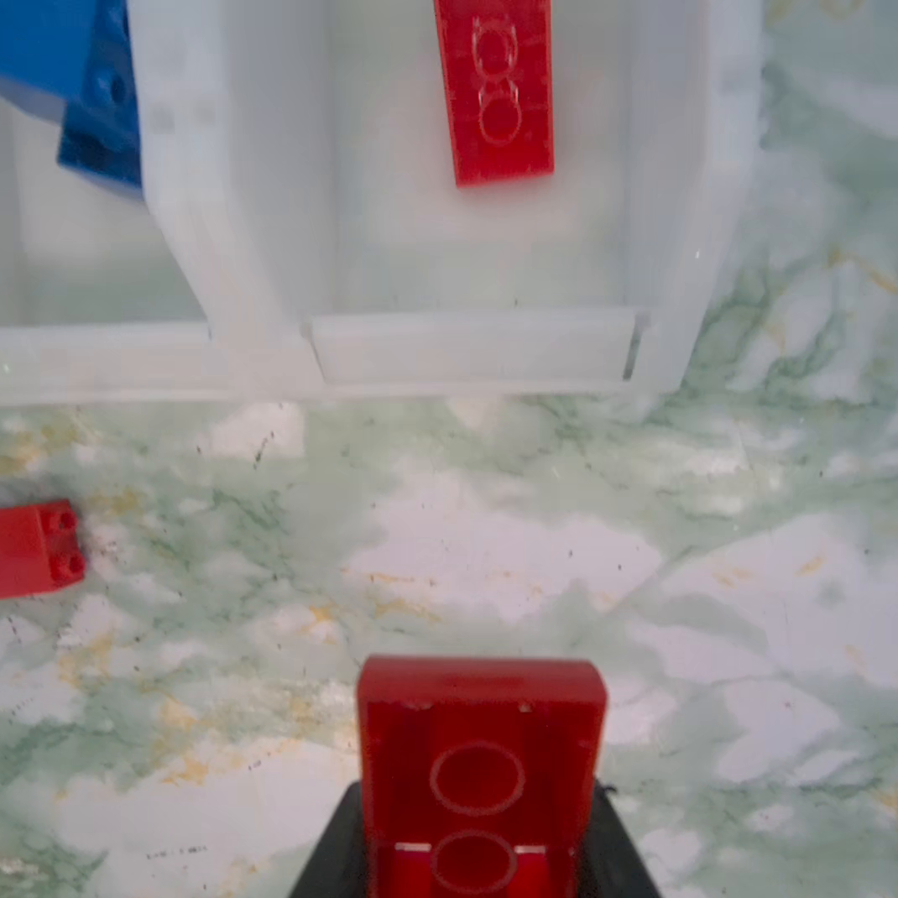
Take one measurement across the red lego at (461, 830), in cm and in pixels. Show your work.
True size ~ 3.1 cm
Edges: (366, 829), (583, 832)
Size in the image = sqrt((583 - 366)**2 + (832 - 829)**2) = 217 px
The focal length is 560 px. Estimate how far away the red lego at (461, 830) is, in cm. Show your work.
Depth = focal length * true size / size in the image = 560 * 3.1 / 217 = 8.0 cm
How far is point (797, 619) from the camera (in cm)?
19.8
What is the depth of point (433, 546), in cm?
20.8
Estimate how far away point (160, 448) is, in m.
0.21
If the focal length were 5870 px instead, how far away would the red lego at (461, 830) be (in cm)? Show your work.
Depth = focal length * true size / size in the image = 5870 * 3.1 / 217 = 83.9 cm
